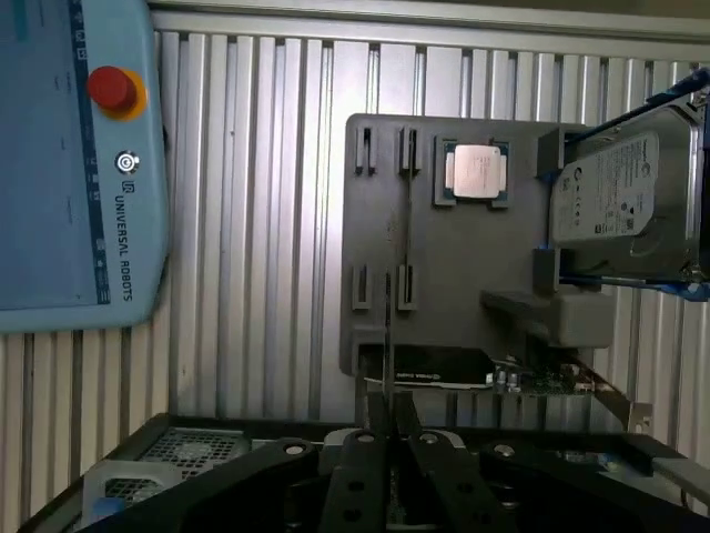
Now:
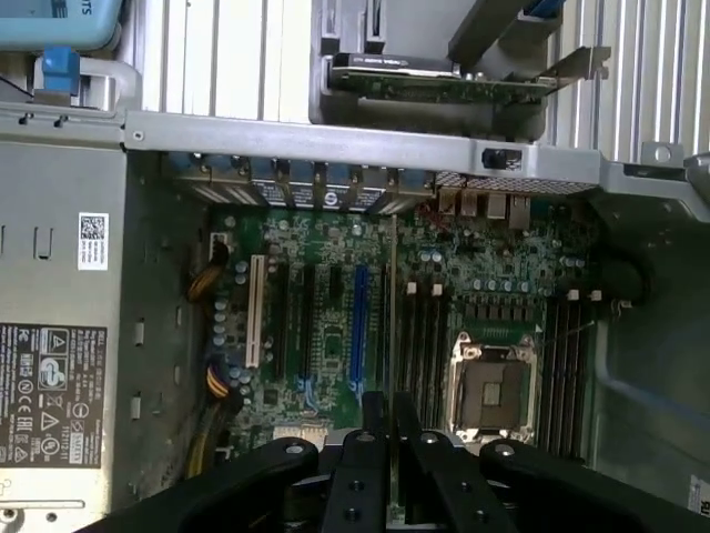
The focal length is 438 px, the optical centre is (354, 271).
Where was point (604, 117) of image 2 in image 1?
[642, 352]
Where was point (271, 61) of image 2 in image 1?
[303, 313]
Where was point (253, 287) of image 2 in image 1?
out of view
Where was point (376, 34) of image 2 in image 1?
[408, 300]
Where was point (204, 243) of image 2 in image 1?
hidden
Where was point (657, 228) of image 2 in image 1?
out of view
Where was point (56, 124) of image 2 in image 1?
out of view
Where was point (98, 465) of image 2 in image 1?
out of view
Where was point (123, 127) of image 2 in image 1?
out of view
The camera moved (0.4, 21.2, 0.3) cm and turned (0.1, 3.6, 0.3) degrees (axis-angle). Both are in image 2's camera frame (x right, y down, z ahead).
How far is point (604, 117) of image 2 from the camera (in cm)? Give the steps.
Same point in image 1: (642, 352)
Lens distortion: small
With the camera's turn undone = (642, 352) rotated by (-0.1, -3.6, -0.3) degrees = (605, 348)
Parallax in y = 348 − 117 = 231 px
Pixels from centre = 348 − 271 = 77 px
Depth = (focal length × move down − pixels from centre × move ahead) / parallax = (438 × 21.2 − 77 × 0.3) / 231 = (9285.6 − 23.1) / 231 = 9262.5 / 231 = 40.1 cm
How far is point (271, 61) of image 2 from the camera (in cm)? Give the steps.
Same point in image 1: (303, 313)
Lens distortion: small
With the camera's turn undone = (303, 313) rotated by (-0.1, -3.6, -0.3) degrees = (275, 315)
Parallax in y = 315 − 61 = 254 px
Pixels from centre = 315 − 271 = 44 px
Depth = (focal length × move down − pixels from centre × move ahead) / parallax = (438 × 21.2 − 44 × 0.3) / 254 = (9285.6 − 13.2) / 254 = 9272.4 / 254 = 36.5 cm
